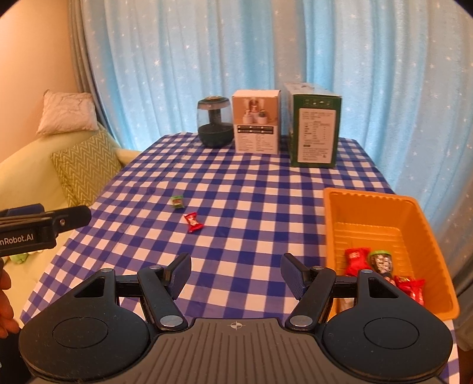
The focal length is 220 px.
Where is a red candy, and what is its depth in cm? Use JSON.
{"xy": [194, 226], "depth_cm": 43.9}
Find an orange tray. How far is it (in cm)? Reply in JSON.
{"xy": [391, 223], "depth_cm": 38.0}
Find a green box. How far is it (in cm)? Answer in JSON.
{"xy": [311, 116], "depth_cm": 50.1}
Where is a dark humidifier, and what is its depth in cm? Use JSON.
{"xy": [214, 110], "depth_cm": 68.3}
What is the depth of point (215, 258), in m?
0.377
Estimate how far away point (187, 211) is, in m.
0.485
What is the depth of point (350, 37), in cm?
52.5
